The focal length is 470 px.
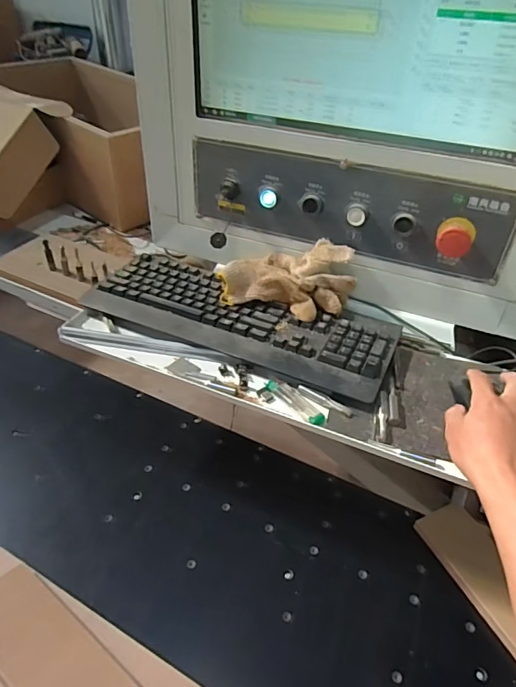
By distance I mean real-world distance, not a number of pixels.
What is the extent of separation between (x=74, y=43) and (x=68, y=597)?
2536 mm

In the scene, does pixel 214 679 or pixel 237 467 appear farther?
pixel 237 467

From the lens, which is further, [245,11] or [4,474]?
[4,474]

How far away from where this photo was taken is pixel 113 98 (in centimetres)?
137.3

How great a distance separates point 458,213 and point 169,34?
17.15 inches

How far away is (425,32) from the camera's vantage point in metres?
0.505

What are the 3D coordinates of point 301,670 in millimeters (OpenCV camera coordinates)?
(51, 385, 551)

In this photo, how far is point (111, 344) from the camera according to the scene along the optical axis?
667mm

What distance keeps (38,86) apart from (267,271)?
1093mm

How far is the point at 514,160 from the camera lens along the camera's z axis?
0.539 m

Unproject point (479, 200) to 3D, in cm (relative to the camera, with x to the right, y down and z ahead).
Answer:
(27.1, -17.4, 57.3)

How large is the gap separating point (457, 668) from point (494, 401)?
0.330m

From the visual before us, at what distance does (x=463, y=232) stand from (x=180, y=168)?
414 mm

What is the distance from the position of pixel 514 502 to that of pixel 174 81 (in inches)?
25.18

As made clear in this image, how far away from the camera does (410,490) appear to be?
120.4 cm

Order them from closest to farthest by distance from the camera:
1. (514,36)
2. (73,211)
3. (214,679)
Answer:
(514,36)
(214,679)
(73,211)

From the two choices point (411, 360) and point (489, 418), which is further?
point (411, 360)

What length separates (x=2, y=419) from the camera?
0.817 meters

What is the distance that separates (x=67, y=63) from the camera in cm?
133.9

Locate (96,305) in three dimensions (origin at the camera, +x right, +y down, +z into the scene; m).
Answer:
(-0.241, -0.056, 0.700)

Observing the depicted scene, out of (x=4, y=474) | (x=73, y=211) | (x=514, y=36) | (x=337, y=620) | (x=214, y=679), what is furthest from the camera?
(x=73, y=211)

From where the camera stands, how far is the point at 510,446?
46.1 centimetres

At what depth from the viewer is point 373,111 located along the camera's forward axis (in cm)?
56.9
